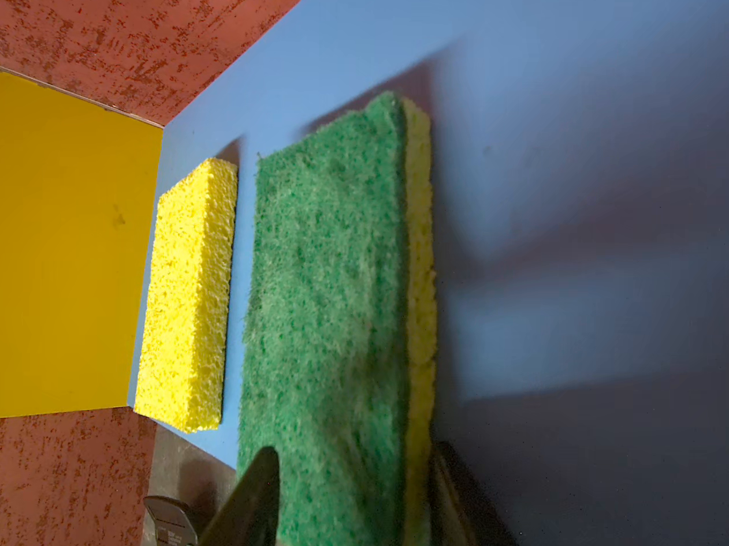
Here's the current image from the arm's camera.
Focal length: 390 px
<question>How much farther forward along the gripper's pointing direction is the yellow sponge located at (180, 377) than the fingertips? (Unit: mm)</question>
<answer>Approximately 76mm.</answer>
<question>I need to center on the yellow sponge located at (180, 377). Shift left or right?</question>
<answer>Left.</answer>
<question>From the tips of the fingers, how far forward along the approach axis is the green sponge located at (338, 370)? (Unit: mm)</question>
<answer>Approximately 17mm.</answer>
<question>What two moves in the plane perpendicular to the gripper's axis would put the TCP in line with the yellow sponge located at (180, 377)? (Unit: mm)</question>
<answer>Left by 77mm and down by 46mm.</answer>
